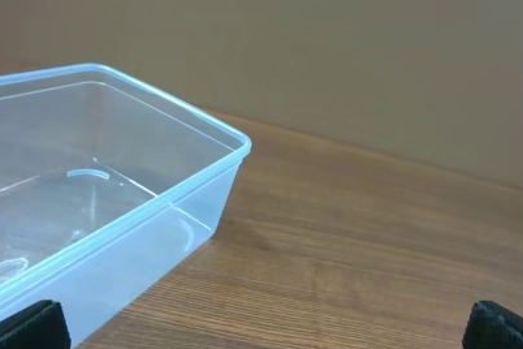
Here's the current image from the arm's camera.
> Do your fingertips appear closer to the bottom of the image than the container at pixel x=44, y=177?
Yes.
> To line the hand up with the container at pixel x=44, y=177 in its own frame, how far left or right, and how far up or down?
Left 20.7 cm, down 10.3 cm.
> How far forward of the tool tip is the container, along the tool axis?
About 27.5 cm.
